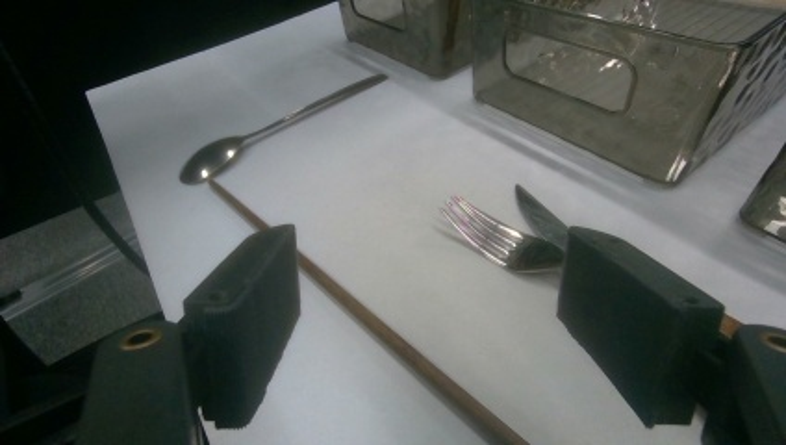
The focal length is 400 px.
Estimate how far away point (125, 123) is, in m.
0.352
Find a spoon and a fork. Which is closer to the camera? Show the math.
Spoon: at (217, 154), depth ≈ 29.0 cm
Fork: at (516, 251), depth ≈ 19.8 cm
Comparison: 19.8 < 29.0
Closer: fork
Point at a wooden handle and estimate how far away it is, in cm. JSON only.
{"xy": [440, 382], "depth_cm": 16.0}
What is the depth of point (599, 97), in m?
0.214
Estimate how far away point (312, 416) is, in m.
0.158
